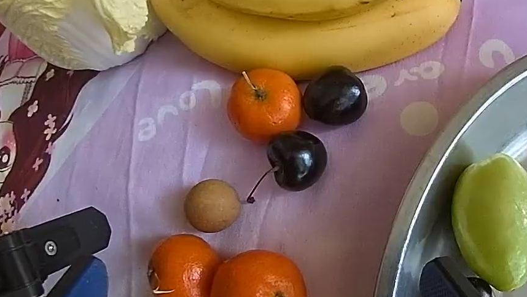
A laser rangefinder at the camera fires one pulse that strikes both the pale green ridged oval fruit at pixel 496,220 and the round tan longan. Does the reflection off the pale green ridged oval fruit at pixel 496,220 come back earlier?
Yes
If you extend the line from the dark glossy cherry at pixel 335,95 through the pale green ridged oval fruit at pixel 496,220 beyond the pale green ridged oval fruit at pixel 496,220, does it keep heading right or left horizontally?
Right
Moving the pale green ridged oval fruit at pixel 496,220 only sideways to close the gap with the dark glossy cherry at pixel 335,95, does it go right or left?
Left
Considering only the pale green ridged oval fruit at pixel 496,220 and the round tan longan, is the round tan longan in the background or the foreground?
The background
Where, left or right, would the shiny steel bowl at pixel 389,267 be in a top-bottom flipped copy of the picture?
Right
